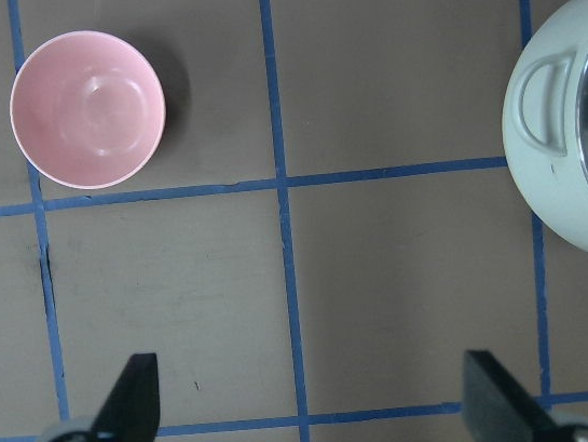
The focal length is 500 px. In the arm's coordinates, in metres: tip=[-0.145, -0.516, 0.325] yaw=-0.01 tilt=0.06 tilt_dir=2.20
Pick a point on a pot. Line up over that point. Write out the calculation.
Pot: pixel (557, 109)
Going straight down, the gripper lands at: (293, 224)
Gap right in the picture ≈ 0.196 m
Gap up in the picture ≈ 0.100 m
Picture right, in the arm's axes = (cos(yaw), sin(yaw)) = (cos(-0.01), sin(-0.01)) = (1.000, -0.010)
Picture up, in the arm's axes = (-sin(yaw), cos(yaw)) = (0.010, 1.000)
Move = gap right * picture right + gap up * picture up = 0.196 * (1.000, -0.010) + 0.100 * (0.010, 1.000) = (0.197, 0.098) m
New position = tip + move = (-0.145, -0.516) + (0.197, 0.098) = (0.052, -0.418) m
Length of the move = sqrt(0.197^2 + 0.098^2) = 0.220 m
Lined up to begin with (within 0.02 m)? 0.220 >= 0.02, so no
